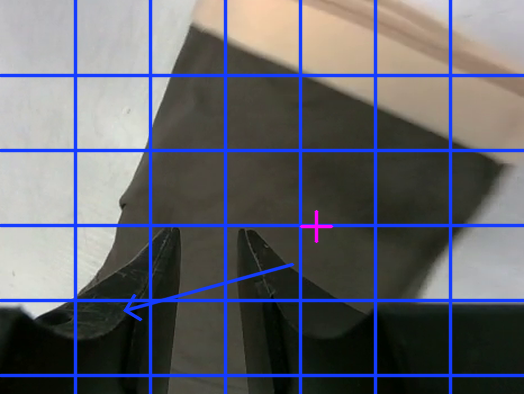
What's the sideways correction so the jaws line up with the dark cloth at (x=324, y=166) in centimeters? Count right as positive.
+5.8
